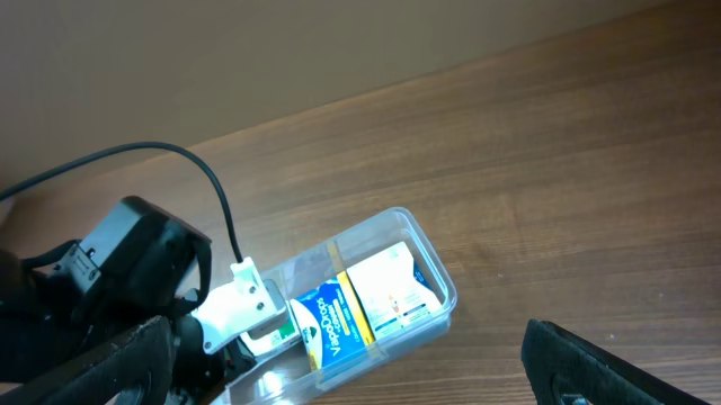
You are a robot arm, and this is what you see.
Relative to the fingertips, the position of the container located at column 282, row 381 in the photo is lower.
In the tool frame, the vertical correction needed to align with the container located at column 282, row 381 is 30cm down.
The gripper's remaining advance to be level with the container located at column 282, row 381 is 23cm.
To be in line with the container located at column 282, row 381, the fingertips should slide 9cm left.
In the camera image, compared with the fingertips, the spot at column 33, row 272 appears higher.
